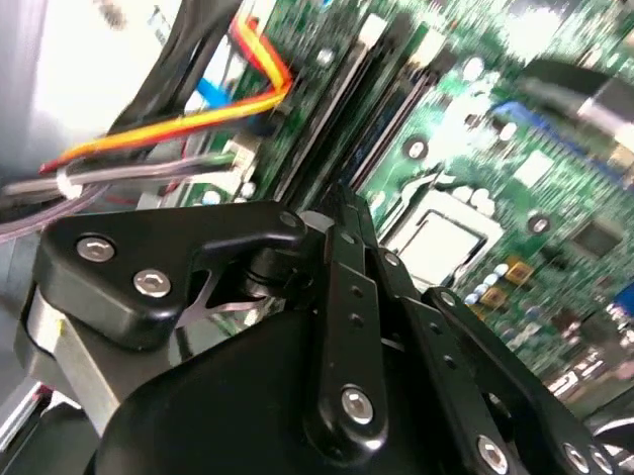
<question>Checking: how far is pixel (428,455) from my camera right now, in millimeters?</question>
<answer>70 millimeters</answer>
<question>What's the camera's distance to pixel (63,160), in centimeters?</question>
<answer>13.0 centimeters</answer>
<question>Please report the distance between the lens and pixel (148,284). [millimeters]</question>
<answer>73 millimeters</answer>
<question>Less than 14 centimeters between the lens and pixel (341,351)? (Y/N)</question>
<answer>Y</answer>
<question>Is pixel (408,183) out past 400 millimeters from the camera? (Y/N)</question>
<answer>N</answer>
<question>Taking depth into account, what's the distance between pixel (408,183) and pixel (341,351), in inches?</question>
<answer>5.0 inches</answer>
